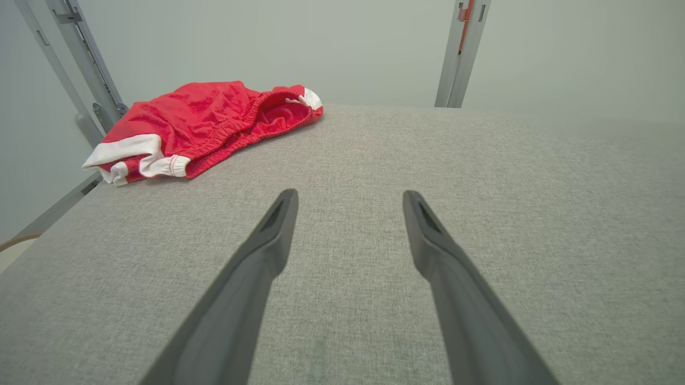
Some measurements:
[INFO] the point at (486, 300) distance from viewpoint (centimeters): 6.1
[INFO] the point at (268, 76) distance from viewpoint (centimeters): 73.6
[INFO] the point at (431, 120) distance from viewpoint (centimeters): 38.4
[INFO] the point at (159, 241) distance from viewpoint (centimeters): 21.5
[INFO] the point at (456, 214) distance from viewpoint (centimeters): 22.8
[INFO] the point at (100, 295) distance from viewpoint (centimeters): 18.0
